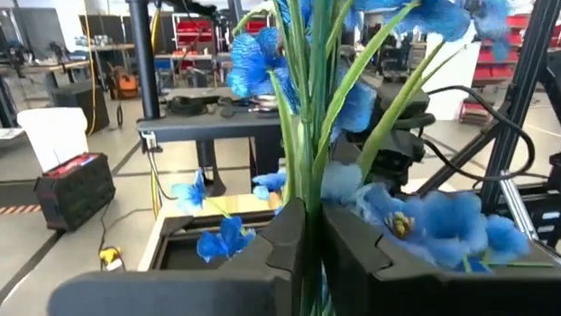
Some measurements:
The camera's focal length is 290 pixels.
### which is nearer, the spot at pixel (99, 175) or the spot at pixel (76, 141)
the spot at pixel (99, 175)

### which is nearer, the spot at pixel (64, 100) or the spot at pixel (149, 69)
the spot at pixel (149, 69)

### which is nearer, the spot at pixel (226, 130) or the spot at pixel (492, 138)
the spot at pixel (492, 138)

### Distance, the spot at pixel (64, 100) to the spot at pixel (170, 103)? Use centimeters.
330 cm

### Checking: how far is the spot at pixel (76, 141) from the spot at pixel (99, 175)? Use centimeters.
58 cm

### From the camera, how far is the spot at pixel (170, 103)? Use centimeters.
96 cm

